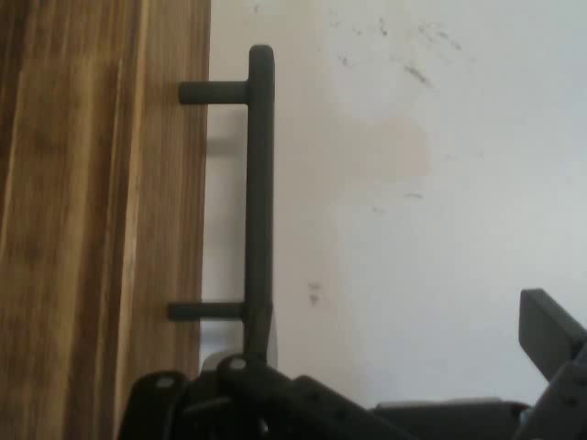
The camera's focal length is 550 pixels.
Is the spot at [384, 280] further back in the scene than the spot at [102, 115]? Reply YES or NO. YES
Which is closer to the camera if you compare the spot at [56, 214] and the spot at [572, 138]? spot at [56, 214]
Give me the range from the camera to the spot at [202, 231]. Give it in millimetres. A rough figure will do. 370
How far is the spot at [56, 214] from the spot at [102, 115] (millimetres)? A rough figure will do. 49
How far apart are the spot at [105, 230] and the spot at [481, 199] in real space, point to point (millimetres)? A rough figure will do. 235
